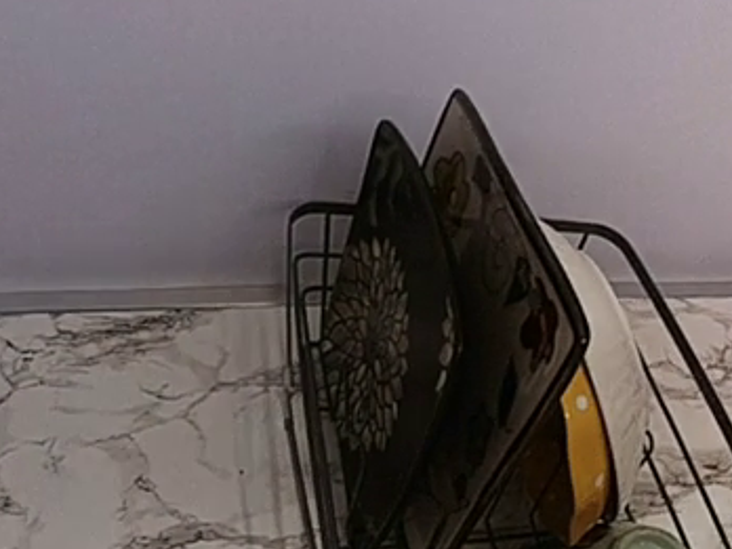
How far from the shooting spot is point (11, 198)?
1.557 feet

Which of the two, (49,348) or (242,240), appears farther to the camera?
(242,240)

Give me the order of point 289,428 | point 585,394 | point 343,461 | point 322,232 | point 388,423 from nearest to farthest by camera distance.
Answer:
1. point 585,394
2. point 388,423
3. point 343,461
4. point 289,428
5. point 322,232

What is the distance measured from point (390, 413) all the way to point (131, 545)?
17.3 centimetres

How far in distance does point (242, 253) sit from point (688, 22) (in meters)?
0.395

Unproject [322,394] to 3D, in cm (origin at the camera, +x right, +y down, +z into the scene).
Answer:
(-3.0, 8.3, 49.0)

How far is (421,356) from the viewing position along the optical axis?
1.138 ft

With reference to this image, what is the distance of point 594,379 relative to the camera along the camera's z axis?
0.320 meters

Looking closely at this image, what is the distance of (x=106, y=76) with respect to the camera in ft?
1.420

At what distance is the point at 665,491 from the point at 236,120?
1.344 feet

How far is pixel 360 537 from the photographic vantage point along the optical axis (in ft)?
1.298

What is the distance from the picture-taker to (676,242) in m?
0.662

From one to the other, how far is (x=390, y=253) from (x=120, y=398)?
0.213m

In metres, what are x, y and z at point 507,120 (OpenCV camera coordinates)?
(0.107, -0.117, 0.525)

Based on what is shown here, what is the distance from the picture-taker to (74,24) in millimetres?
403

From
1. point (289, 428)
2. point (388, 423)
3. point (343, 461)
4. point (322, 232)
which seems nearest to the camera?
point (388, 423)

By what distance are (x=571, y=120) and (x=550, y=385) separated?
32.6 centimetres

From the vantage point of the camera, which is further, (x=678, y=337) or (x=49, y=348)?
(x=49, y=348)

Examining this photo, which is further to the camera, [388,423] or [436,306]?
[388,423]

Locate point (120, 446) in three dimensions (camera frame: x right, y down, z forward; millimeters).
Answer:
(-159, 109, 431)

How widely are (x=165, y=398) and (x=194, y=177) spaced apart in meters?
0.157

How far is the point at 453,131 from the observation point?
1.296 ft

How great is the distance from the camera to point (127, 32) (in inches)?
16.39
